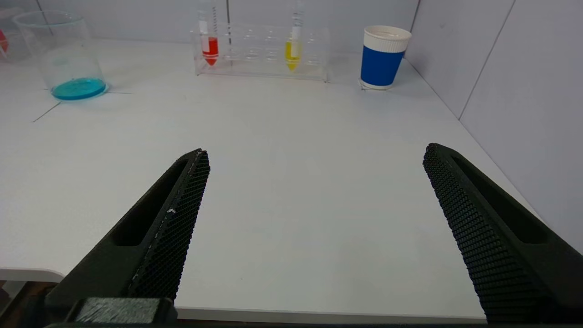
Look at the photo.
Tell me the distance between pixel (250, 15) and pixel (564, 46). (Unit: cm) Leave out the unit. 54
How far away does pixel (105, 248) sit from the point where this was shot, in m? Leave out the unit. 0.07
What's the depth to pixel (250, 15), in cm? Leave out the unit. 63
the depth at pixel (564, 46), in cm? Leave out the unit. 28
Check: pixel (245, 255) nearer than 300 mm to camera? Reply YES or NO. YES
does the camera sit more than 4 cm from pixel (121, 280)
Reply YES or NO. YES
